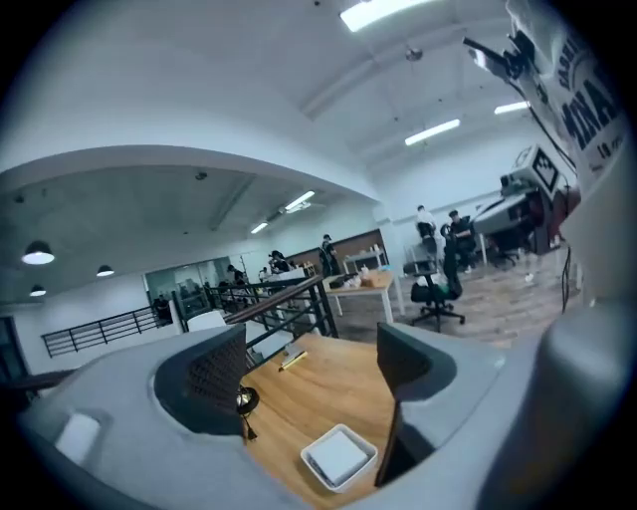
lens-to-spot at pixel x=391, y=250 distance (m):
4.33
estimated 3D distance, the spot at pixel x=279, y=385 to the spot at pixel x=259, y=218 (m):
6.01
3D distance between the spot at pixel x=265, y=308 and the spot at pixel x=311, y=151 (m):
2.02
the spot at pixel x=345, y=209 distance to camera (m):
5.09
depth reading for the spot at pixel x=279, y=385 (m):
0.50
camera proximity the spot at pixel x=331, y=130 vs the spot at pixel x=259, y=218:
spot at pixel x=331, y=130
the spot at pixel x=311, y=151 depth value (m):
1.87
